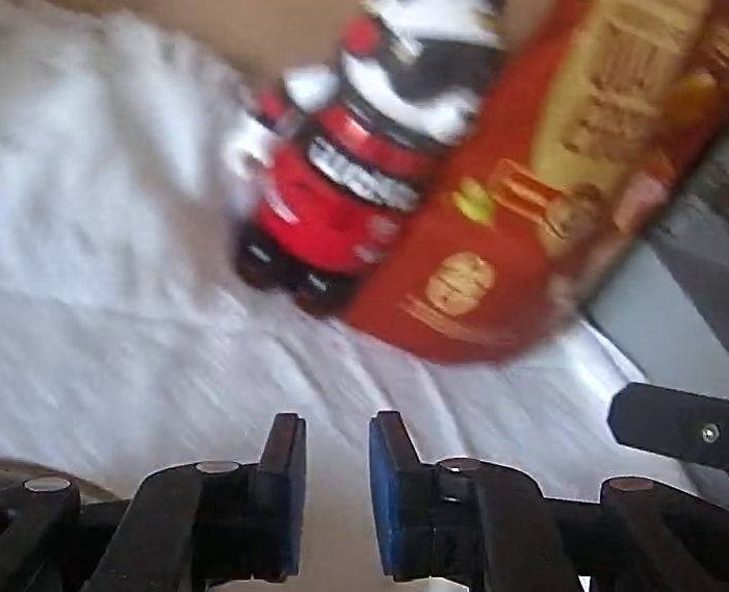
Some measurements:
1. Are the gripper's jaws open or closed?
Open
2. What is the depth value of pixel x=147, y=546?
It's roughly 8.0 cm from the lens.
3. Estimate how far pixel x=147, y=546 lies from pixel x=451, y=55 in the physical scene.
Roughly 37.7 cm.
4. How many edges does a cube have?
12 edges
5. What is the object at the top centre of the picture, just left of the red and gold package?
A red, white and black toy figure
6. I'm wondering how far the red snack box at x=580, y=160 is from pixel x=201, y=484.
Somewhere around 41.2 cm.
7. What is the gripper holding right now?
The gripper isn't holding anything.
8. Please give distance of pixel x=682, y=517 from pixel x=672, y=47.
Roughly 44.2 cm in a straight line.
